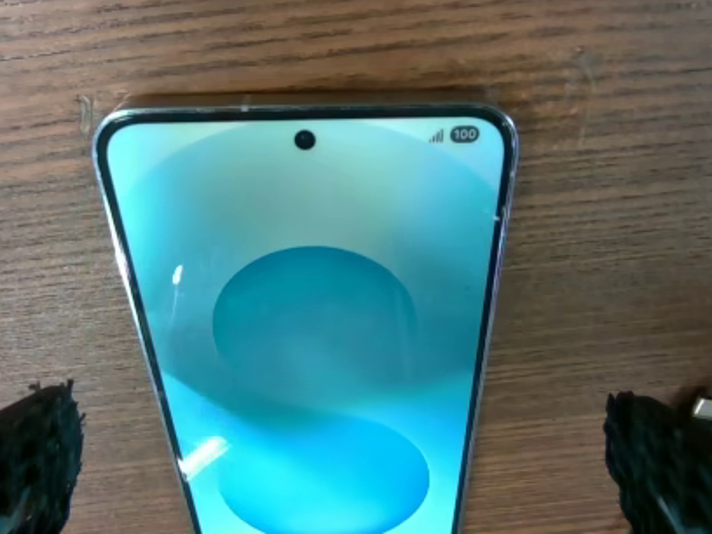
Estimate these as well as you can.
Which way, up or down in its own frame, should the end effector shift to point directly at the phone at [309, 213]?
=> up
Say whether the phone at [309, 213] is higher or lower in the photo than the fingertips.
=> higher
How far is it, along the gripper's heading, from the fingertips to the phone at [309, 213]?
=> 2.0 cm
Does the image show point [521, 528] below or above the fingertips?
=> below
